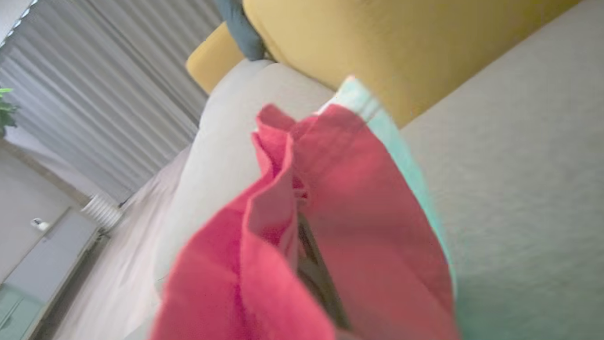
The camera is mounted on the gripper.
A straight line from the surface at column 326, row 92 to the surface at column 127, row 93 would be 3.4 m long.
Between the surface at column 133, row 243 and the surface at column 388, row 92, the object deeper in the scene is the surface at column 133, row 243.
The distance between the lens and the surface at column 141, row 32 is 3.1 m.
Looking through the camera, the surface at column 326, row 92 is about 0.6 m away.
The surface at column 590, row 66 lies at roughly 0.2 m from the camera.
The camera depth at the surface at column 127, row 93 is 3.2 m.
The surface at column 47, row 197 sits 2.8 m from the camera.
